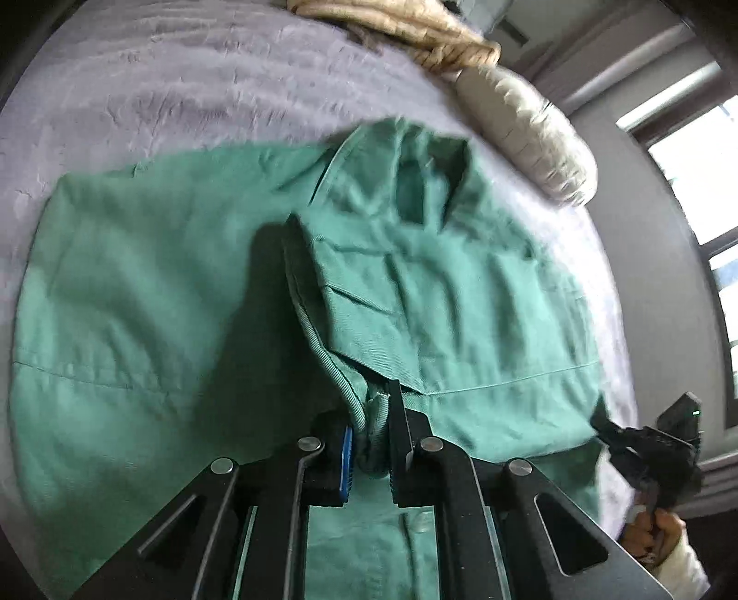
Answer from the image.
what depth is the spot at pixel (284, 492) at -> About 5.6 cm
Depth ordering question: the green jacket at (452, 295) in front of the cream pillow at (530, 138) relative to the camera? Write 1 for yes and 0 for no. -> 1
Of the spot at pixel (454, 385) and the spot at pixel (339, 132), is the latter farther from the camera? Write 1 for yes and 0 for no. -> 1
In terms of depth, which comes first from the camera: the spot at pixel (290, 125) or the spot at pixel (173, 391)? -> The spot at pixel (173, 391)
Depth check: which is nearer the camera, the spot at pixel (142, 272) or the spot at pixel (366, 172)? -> The spot at pixel (142, 272)
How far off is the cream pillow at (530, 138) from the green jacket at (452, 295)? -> About 36.5 cm
